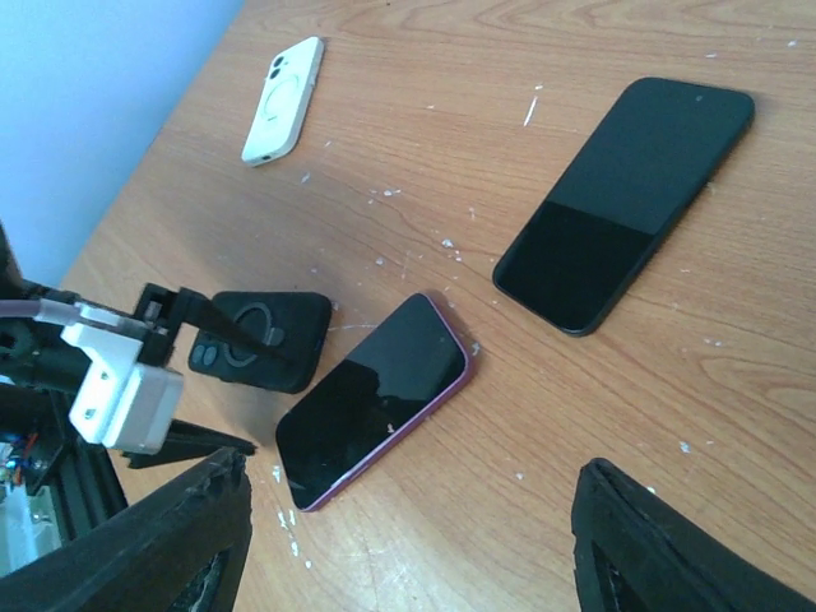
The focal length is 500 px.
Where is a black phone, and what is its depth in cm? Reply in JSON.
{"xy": [655, 149], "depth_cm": 26.2}
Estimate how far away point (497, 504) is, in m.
0.246
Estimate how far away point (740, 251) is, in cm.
22.7
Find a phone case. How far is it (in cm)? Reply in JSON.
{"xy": [290, 79], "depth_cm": 53.2}
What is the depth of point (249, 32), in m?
0.692
